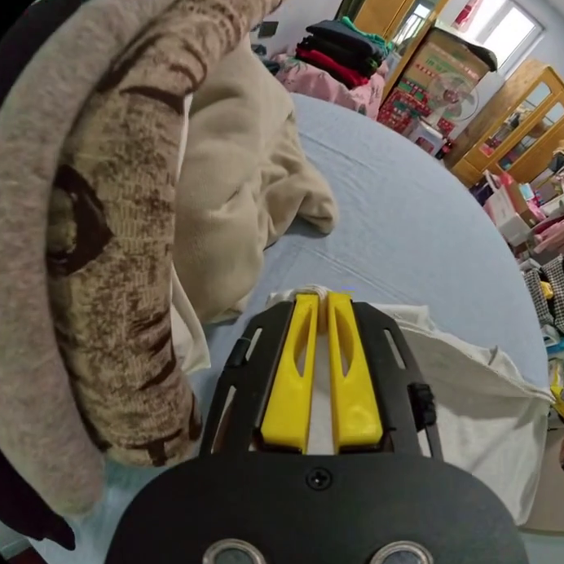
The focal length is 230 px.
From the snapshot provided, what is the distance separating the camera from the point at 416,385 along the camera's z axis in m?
0.065

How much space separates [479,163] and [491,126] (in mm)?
476

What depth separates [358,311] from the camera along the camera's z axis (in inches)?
3.99

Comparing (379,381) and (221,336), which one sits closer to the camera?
(379,381)

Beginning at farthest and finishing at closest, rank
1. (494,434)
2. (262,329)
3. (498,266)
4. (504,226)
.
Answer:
(504,226) > (498,266) > (494,434) > (262,329)

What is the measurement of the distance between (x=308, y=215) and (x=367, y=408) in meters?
0.264

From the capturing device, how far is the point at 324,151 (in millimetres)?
416

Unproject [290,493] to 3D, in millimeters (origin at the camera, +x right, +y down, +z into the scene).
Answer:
(0, 49, 39)

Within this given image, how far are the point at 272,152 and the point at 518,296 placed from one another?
0.645m

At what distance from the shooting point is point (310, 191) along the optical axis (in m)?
0.278

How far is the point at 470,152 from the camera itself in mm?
1740

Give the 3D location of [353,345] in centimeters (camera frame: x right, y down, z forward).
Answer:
(2.8, 2.5, 8.5)

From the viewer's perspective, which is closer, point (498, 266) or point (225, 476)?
point (225, 476)

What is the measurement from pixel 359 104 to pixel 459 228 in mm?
894

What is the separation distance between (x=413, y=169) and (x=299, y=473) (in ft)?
2.051

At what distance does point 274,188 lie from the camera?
28.6cm

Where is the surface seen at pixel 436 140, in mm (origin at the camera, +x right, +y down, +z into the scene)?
(1292, -1290, 1500)

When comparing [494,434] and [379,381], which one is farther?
[494,434]

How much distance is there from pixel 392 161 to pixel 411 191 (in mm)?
98

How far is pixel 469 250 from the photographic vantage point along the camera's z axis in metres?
0.382

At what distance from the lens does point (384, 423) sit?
56 mm

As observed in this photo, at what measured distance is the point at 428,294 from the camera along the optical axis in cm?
30.4

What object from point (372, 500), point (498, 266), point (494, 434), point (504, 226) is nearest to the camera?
point (372, 500)
